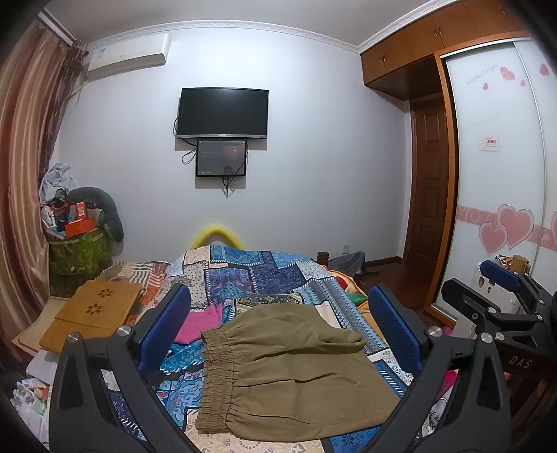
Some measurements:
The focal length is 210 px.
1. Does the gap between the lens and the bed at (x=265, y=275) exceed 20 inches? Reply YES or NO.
YES
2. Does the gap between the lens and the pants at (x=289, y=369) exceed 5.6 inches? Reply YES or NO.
YES
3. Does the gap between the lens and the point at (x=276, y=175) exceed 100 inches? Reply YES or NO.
NO
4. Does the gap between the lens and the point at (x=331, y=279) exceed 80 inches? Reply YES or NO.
NO
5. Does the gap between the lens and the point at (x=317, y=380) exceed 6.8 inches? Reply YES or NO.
YES
